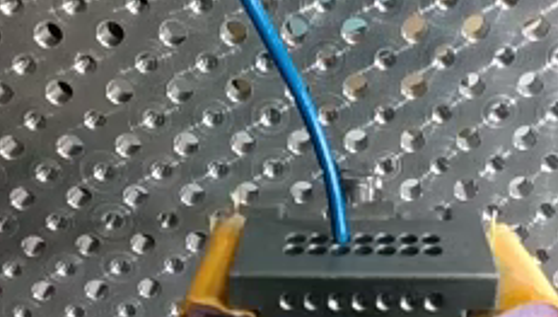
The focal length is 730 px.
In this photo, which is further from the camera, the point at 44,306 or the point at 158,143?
the point at 44,306

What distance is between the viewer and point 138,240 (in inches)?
11.09

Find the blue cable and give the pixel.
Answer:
(283, 61)

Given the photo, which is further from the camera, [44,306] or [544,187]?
[44,306]

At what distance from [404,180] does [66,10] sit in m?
0.13

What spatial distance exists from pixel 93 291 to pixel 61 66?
0.09 meters

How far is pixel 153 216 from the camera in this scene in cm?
27.5

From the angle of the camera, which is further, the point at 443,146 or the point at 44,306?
the point at 44,306

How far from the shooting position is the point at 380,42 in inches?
9.44

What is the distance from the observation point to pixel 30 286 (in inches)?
11.46

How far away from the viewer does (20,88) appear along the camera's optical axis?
0.26 metres

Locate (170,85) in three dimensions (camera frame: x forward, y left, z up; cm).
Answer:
(25.3, 3.7, 2.5)

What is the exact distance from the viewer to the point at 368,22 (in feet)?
0.78

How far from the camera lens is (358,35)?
0.24 m

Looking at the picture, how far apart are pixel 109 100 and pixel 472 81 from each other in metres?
0.12

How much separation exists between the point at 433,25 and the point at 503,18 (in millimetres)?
23

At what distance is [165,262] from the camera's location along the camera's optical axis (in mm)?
283

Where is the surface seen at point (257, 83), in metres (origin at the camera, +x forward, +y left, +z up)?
(0.249, 0.007, 0.026)
